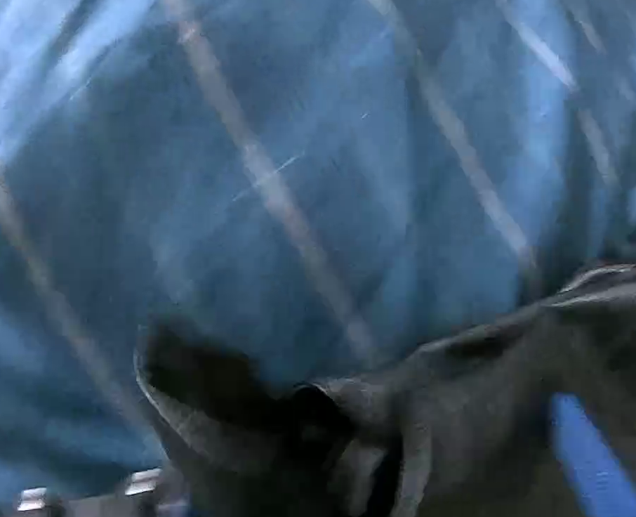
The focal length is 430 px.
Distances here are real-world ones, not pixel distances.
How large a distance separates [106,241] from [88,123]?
0.038 metres

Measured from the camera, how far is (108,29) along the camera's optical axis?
0.121 m

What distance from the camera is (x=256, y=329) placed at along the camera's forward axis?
12.9cm

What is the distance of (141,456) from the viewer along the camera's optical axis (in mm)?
114

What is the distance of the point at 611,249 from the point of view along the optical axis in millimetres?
181

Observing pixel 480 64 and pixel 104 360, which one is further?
pixel 480 64

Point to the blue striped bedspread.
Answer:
[266, 113]

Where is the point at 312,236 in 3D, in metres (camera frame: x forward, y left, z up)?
(0.137, 0.002, 0.007)

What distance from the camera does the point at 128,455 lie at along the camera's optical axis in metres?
0.113

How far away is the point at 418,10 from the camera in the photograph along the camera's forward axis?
0.158m

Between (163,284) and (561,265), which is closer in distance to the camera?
(163,284)

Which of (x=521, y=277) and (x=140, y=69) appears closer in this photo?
(x=140, y=69)

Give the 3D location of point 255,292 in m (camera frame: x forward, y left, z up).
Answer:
(0.130, 0.019, -0.010)

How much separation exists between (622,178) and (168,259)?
0.224 meters

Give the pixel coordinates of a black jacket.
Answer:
[475, 499]

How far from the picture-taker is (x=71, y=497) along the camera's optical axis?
105 mm

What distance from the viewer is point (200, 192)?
5.03 inches

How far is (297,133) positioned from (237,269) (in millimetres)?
48

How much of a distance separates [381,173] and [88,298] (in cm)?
10.4
